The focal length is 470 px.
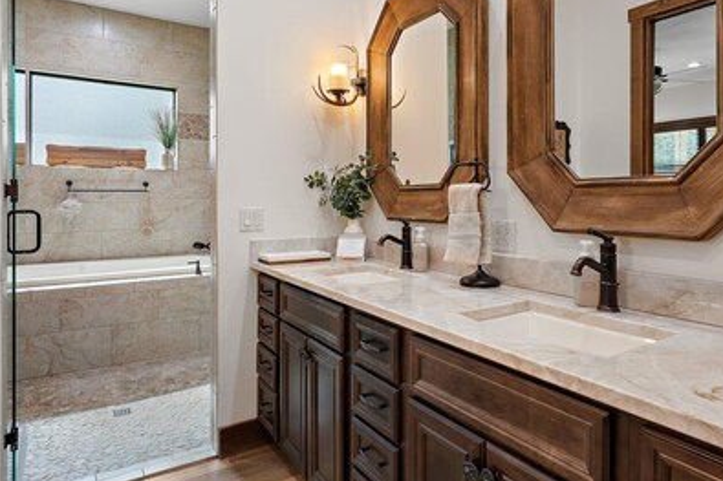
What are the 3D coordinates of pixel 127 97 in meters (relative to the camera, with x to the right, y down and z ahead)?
(-2.25, -1.41, 4.63)

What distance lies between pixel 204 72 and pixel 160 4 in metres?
0.75

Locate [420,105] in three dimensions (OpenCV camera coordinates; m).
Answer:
(0.29, -0.66, 2.23)

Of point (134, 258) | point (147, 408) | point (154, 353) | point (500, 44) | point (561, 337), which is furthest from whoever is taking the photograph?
point (134, 258)

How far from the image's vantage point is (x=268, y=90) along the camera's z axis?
248cm

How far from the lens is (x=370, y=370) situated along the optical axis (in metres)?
1.56

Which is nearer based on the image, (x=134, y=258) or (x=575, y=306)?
(x=575, y=306)

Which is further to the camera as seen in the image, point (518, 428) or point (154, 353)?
point (154, 353)

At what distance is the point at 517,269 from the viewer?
1731 millimetres

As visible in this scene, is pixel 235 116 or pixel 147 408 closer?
pixel 235 116

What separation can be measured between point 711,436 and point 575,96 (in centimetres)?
114

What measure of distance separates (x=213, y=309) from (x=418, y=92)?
4.88 feet

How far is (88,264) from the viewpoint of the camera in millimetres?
4373

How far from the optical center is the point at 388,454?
4.86 feet

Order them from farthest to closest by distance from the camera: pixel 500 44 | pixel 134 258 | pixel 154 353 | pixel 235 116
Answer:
1. pixel 134 258
2. pixel 154 353
3. pixel 235 116
4. pixel 500 44

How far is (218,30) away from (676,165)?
6.87 feet

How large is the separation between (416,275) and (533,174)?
0.71 metres

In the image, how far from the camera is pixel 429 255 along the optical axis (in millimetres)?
2187

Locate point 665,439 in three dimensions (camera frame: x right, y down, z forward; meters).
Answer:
(0.49, 0.32, 0.77)

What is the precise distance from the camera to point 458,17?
193cm

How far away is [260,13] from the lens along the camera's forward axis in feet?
7.97

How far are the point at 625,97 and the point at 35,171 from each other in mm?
4604

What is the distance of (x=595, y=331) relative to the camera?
1342 mm
